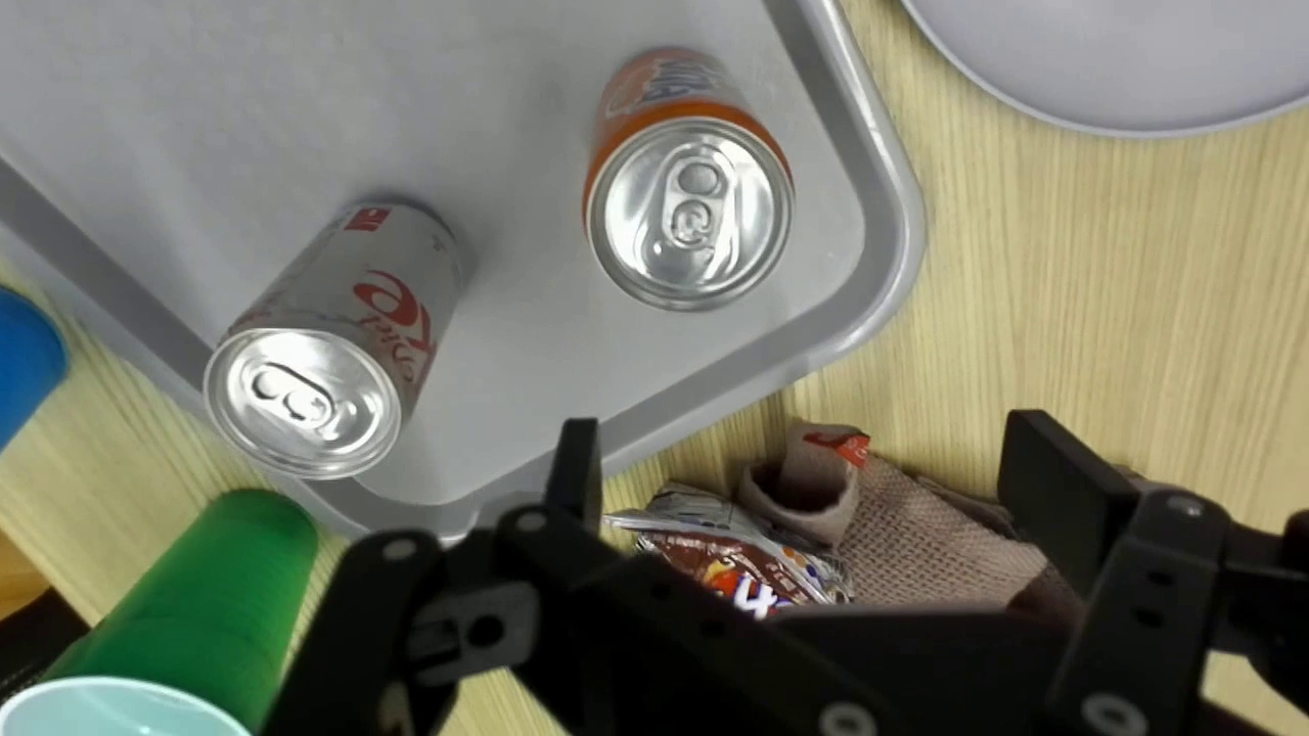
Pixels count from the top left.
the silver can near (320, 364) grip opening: 5.1 cm
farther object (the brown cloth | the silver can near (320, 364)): the brown cloth
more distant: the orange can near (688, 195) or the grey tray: the grey tray
